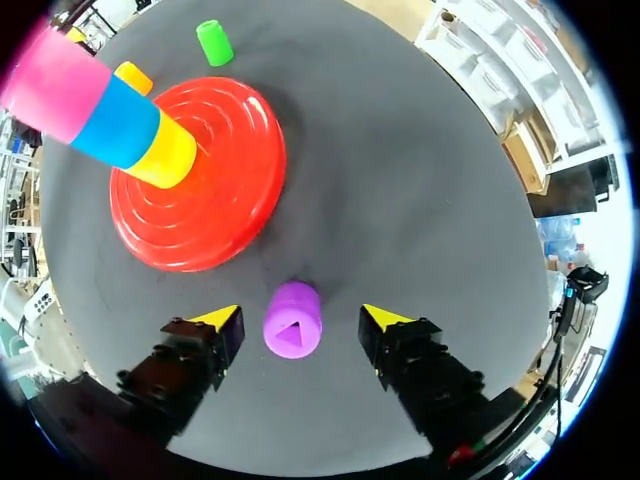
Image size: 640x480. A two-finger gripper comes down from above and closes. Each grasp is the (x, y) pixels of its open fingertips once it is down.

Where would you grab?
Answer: [[254, 306], [334, 317]]

